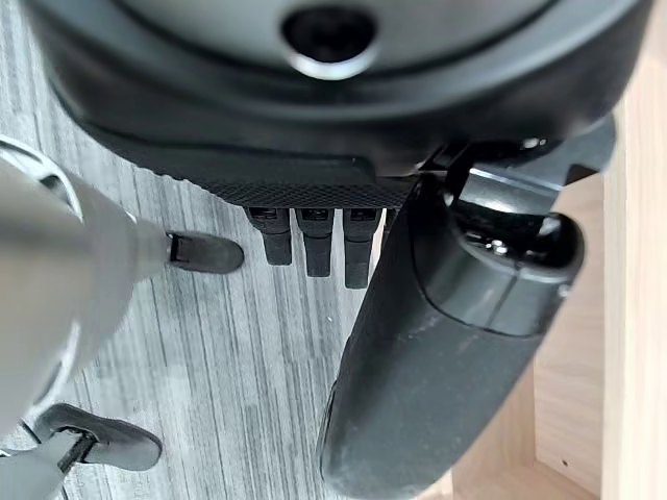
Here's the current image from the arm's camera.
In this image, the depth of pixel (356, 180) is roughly 6.8 cm.
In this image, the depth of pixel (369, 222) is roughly 12.2 cm.
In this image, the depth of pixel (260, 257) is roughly 59.8 cm.
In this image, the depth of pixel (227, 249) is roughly 56.3 cm.
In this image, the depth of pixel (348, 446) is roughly 7.8 cm.
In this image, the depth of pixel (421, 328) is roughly 6.0 cm.
